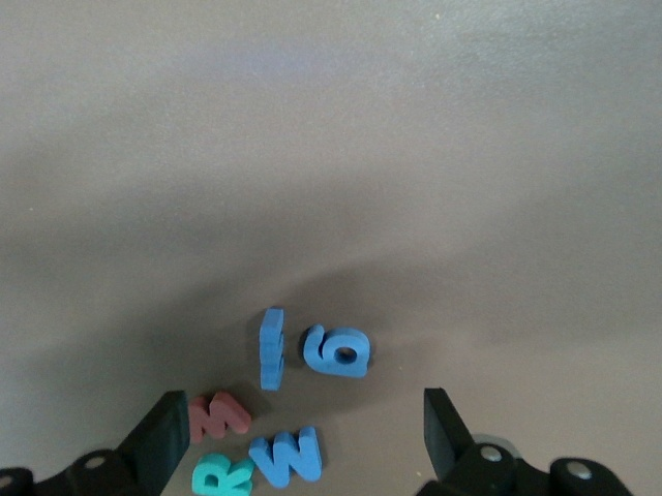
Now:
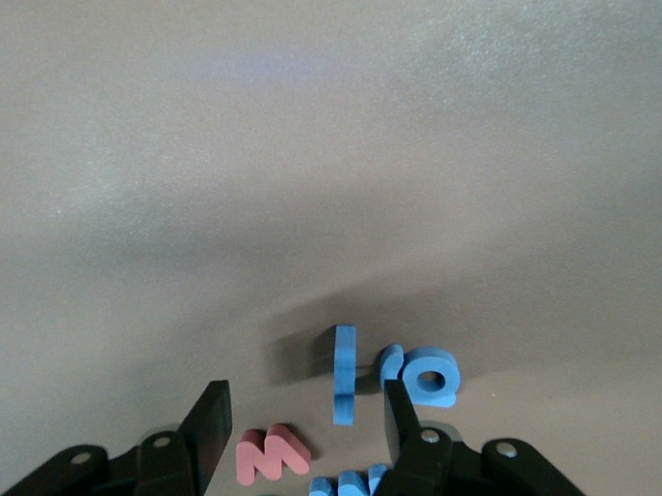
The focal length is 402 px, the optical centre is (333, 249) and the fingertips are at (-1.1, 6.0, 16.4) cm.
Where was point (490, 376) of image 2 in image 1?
[399, 352]
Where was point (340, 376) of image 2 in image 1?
[266, 350]
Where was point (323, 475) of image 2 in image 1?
[261, 435]
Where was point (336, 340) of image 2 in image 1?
[264, 320]
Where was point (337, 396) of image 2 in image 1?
[263, 366]
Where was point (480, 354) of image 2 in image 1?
[392, 333]
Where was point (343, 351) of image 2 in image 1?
[270, 330]
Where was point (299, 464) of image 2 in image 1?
[239, 425]
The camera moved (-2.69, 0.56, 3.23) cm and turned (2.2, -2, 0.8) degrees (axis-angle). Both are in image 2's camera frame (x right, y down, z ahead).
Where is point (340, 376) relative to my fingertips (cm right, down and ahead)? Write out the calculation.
Same point in image 1: (266, 350)
Lens distortion: small
With the camera's turn undone = (266, 350) rotated by (-2.2, 2, -0.8) degrees = (281, 367)
Disparity in x = 281 - 340 = -59 px
Pixels from centre = 281 - 333 = -52 px
Depth = (focal length * move right - pixels from centre * move ahead) / disparity = (402 * (-2.69) - (-52) * 3.23) / (-59) = (-1081.38 - (-167.96)) / (-59) = -913.42 / (-59) = 15.5 cm
Right of the camera = (x - centre x) * depth / focal length = (340 - 333) * 15.5 / 402 = 0.3 cm
Down from the camera = (y - centre y) * depth / focal length = (376 - 249) * 15.5 / 402 = 4.9 cm
From the fingertips = (right, down, depth) - fingertips = (0.3, 4.9, 15.5) - (-1.1, 6.0, 16.4) = (1.4, -1.1, -0.9) cm
Would the fingertips close on that exact spot? maybe
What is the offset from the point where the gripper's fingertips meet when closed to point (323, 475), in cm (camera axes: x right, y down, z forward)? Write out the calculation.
Same point in image 1: (261, 435)
Lens distortion: small
With the camera's turn undone = (261, 435) rotated by (-2.2, 2, -0.8) degrees = (277, 454)
Disparity in x = 277 - 323 = -46 px
Pixels from centre = 277 - 333 = -56 px
Depth = (focal length * move right - pixels from centre * move ahead) / disparity = (402 * (-2.69) - (-56) * 3.23) / (-46) = (-1081.38 - (-180.88)) / (-46) = -900.5 / (-46) = 19.6 cm
Right of the camera = (x - centre x) * depth / focal length = (323 - 333) * 19.6 / 402 = -0.5 cm
Down from the camera = (y - centre y) * depth / focal length = (475 - 249) * 19.6 / 402 = 11.0 cm
From the fingertips = (right, down, depth) - fingertips = (-0.5, 11.0, 19.6) - (-1.1, 6.0, 16.4) = (0.6, 5.0, 3.2) cm
Would the fingertips close on that exact spot? no
